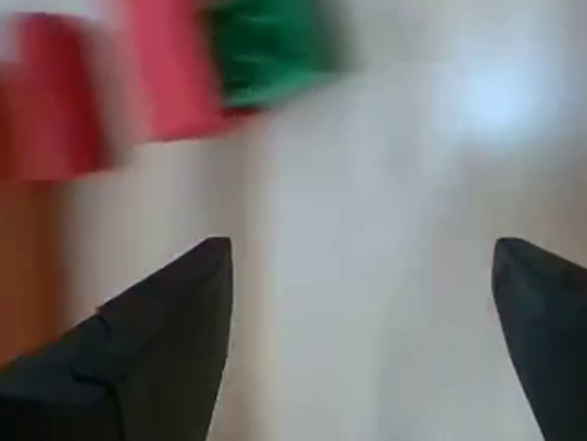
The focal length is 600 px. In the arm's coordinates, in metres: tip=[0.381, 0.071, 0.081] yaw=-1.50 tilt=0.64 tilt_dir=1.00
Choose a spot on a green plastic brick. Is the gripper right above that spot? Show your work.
Green plastic brick: at (266, 19)
Where the gripper would land: (481, 233)
Error right in the image ≈ -0.056 m
Error up in the image ≈ 0.064 m
Image right, in the arm's axes = (cos(yaw), sin(yaw)) = (cos(-1.50), sin(-1.50)) = (0.071, -0.997)
Image up, in the arm's axes = (-sin(yaw), cos(yaw)) = (0.997, 0.071)
Move = error right * image right + error up * image up = -0.056 * (0.071, -0.997) + 0.064 * (0.997, 0.071) = (0.060, 0.060) m
Goal = tip + move = (0.381, 0.071) + (0.060, 0.060) = (0.441, 0.131) m
Length of the move = sqrt(0.060^2 + 0.060^2) = 0.085 m
Lined up (within 0.02 m)? 0.085 >= 0.02, so no
